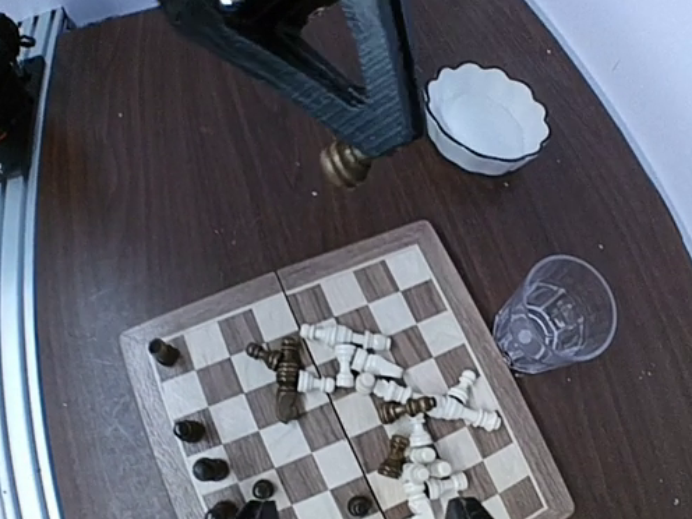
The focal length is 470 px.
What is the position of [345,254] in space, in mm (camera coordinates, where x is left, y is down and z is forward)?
(1, -4, 399)

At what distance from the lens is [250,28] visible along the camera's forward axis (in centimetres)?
13.0

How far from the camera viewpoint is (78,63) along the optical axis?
511 mm

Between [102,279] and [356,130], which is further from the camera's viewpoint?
[102,279]

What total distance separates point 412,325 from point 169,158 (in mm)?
293

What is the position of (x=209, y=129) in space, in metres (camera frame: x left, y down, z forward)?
(0.144, -0.138, 0.476)

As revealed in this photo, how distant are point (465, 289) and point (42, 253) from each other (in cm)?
40.2

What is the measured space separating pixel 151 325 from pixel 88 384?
0.083 m

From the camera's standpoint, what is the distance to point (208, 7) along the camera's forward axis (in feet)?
0.398

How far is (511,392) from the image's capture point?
1.182 feet

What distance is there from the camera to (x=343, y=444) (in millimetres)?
333

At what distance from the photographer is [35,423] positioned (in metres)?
0.335

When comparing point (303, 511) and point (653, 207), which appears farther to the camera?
point (653, 207)

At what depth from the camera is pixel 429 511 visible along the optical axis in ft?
0.979

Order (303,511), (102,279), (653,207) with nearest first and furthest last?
(303,511) → (102,279) → (653,207)

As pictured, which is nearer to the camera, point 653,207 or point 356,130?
point 356,130

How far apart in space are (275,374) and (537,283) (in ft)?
0.727

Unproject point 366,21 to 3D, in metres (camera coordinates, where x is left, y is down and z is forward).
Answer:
(-0.005, -0.064, 0.116)

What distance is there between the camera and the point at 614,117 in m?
0.551

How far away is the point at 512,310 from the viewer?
0.348 m

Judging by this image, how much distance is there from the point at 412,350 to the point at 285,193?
192 mm

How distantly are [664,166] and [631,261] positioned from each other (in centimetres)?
16.7

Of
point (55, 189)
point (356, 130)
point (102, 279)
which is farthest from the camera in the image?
point (55, 189)
